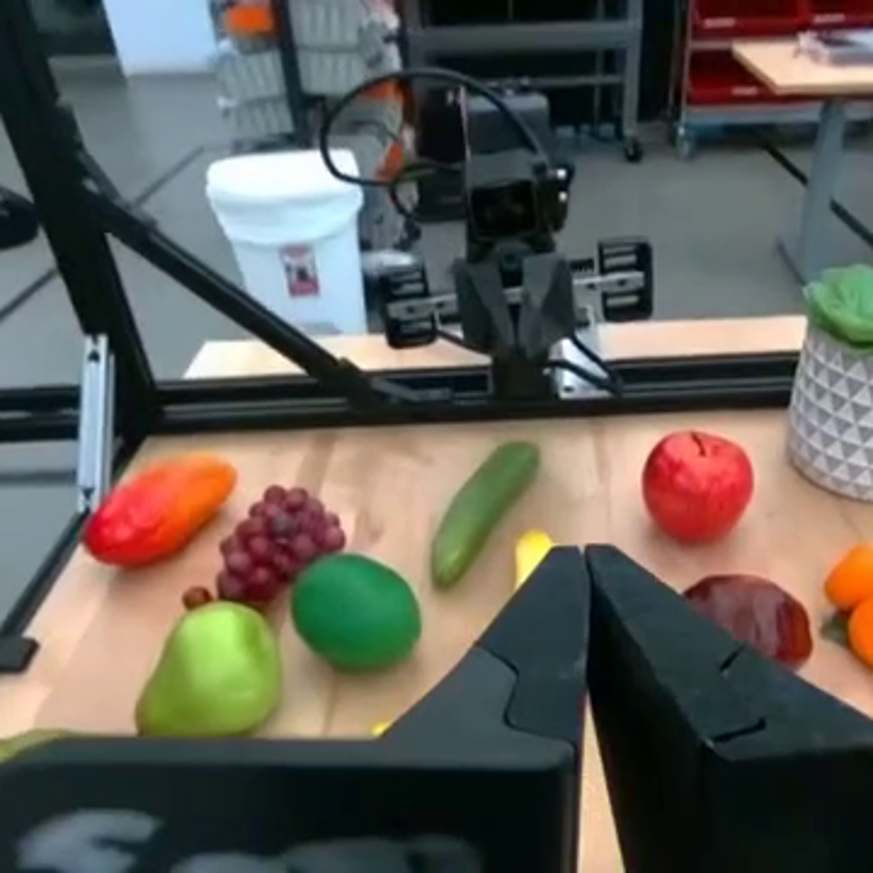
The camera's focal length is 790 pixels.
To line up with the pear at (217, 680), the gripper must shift left.
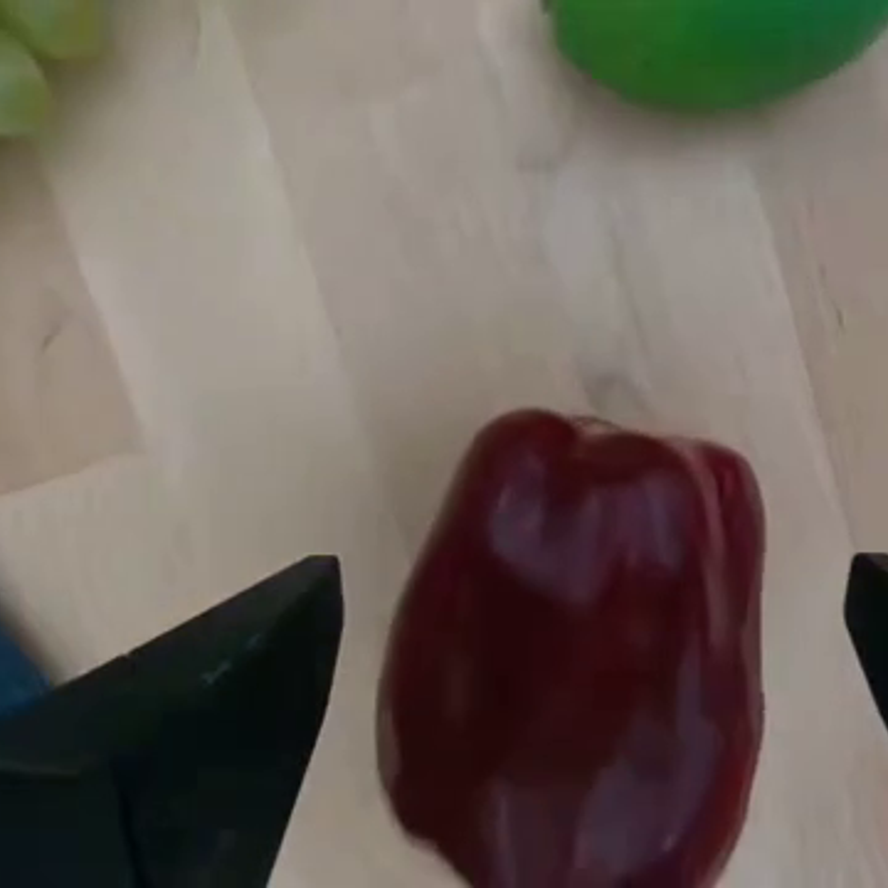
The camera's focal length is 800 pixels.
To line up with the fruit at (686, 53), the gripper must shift right.
